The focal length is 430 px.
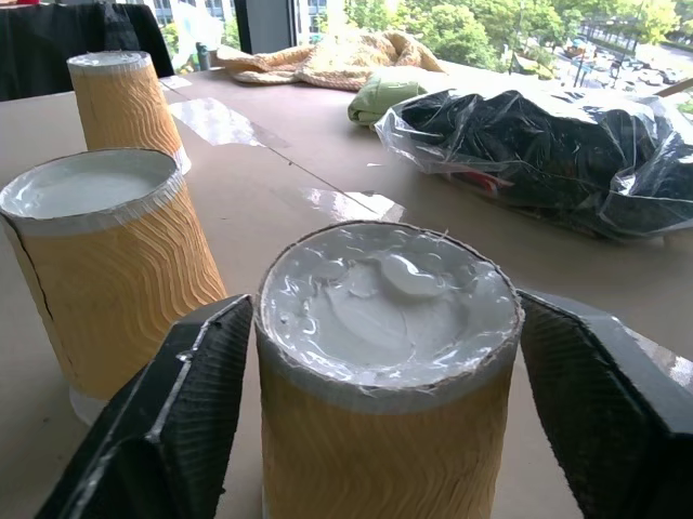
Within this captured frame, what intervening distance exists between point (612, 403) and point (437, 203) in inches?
9.33

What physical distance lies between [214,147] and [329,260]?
1.074ft

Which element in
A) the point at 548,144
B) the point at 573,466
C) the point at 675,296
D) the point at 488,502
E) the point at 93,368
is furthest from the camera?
the point at 548,144

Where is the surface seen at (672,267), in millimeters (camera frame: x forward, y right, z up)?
(222, 174, -4)

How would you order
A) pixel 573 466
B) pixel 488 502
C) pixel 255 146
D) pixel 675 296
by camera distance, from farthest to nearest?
pixel 255 146
pixel 675 296
pixel 488 502
pixel 573 466

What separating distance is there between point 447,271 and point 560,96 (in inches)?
8.98

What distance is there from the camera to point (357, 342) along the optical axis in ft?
0.274

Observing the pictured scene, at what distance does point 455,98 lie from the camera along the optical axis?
292 mm

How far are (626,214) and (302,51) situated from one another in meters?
0.515

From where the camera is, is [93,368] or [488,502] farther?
[93,368]

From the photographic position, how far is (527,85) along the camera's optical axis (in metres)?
0.273

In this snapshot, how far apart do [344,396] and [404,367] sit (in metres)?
0.012

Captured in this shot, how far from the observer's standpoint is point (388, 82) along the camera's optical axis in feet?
1.312

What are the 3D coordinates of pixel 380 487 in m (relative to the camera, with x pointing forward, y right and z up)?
(0.080, 0.007, -0.043)

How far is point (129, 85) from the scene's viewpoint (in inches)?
11.20

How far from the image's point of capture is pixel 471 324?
84mm

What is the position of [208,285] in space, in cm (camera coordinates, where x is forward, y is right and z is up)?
(16.4, -5.1, -1.0)

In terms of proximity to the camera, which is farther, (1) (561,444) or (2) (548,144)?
(2) (548,144)

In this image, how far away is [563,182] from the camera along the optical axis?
0.820ft

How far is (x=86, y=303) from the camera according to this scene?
0.441 ft

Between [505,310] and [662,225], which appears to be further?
[662,225]

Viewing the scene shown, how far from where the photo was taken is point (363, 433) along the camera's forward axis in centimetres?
7.6

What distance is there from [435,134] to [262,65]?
386 mm
